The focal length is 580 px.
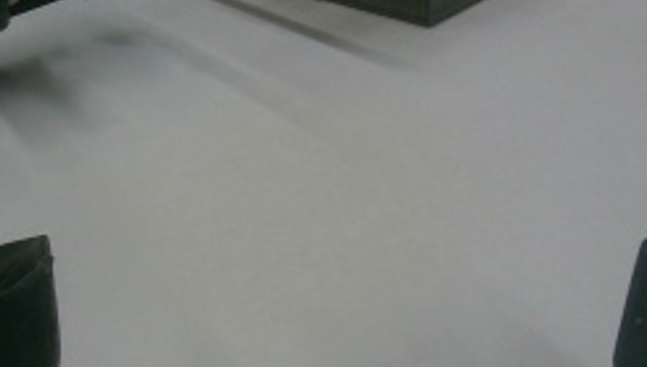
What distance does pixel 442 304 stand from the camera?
187mm

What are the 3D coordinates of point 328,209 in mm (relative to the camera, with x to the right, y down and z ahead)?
(2, 11, 234)

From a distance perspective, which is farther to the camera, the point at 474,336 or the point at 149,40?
the point at 149,40

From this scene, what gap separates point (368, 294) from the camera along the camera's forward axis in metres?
0.195

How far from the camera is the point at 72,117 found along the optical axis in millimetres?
334

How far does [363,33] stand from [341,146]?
124 millimetres

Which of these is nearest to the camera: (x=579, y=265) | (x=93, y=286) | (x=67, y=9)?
(x=579, y=265)

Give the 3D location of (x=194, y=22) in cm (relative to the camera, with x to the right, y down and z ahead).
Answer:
(-9.6, -11.8, 42.6)

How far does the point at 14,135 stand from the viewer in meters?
0.327

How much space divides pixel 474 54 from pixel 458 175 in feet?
0.358

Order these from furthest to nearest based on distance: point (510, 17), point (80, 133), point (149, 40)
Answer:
point (149, 40) → point (510, 17) → point (80, 133)

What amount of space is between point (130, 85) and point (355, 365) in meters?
0.254

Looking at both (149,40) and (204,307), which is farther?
(149,40)

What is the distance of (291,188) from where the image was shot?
0.814 ft

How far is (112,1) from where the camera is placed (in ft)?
1.643

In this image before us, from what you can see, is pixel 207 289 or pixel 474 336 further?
pixel 207 289

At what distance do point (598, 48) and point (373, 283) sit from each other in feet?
0.631

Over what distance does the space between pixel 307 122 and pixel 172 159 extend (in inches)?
2.73

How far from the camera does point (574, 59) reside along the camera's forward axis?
30.1 centimetres

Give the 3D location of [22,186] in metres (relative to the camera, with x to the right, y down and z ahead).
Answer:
(-0.154, 0.001, 0.282)

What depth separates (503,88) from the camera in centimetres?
28.9

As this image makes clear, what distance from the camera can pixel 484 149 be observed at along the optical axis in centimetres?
25.2

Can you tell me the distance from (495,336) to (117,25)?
0.388 m
